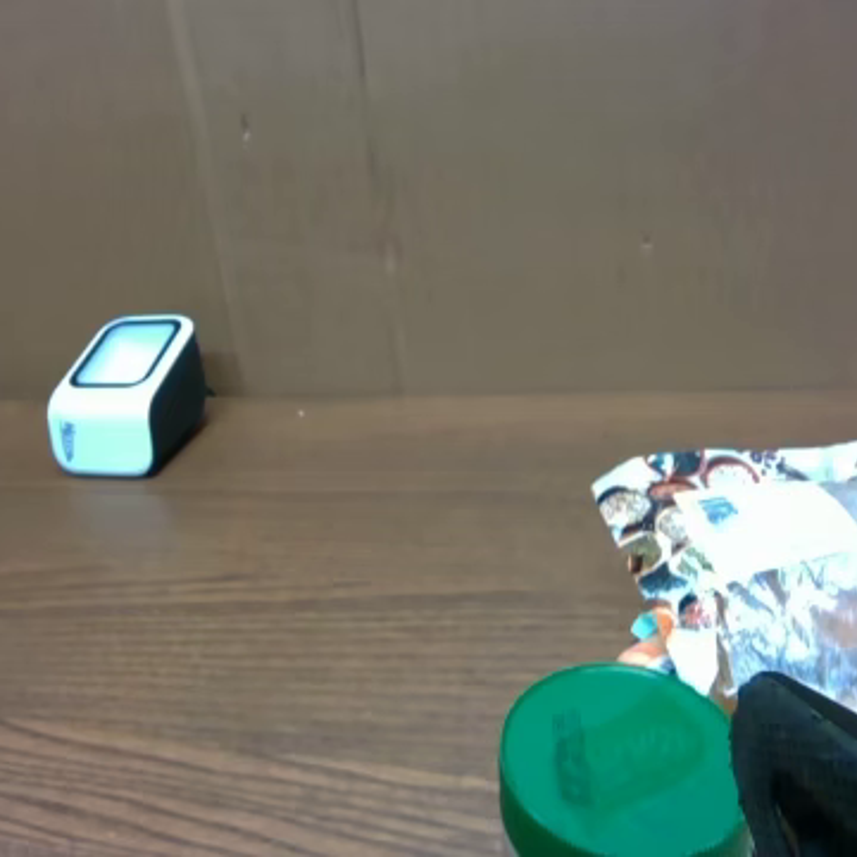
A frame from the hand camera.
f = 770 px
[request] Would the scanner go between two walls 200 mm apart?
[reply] yes
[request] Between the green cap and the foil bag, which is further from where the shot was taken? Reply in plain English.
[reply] Looks like the foil bag.
